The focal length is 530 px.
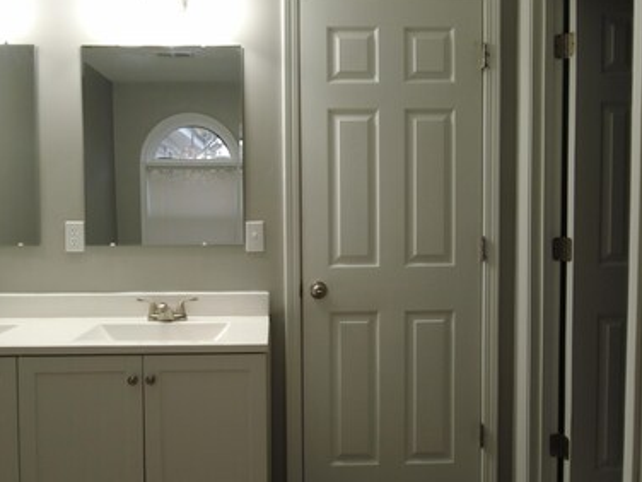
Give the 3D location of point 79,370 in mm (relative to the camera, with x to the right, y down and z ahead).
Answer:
(-764, 406, 1635)

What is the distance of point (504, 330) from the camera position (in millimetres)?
2201

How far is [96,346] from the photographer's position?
1631mm

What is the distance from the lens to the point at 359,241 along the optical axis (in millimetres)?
2154

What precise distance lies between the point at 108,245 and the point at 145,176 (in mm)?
313

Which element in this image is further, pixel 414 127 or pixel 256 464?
pixel 414 127

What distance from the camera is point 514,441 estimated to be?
222 cm

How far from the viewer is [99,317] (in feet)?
6.80

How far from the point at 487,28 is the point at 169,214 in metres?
1.46

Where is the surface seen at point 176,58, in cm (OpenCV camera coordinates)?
(-57, -71, 205)

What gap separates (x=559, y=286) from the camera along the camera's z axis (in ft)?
6.91

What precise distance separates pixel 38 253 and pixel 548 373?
6.74ft

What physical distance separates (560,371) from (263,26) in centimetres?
178

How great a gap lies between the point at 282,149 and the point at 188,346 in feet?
2.85

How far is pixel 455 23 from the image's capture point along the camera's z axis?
7.01 ft

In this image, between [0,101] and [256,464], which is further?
[0,101]

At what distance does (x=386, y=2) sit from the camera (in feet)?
6.93

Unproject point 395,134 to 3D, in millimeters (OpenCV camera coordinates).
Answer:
(288, -424, 2134)

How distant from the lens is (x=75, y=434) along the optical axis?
164 cm

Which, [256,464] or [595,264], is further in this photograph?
[595,264]

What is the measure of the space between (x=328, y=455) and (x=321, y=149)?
1238mm
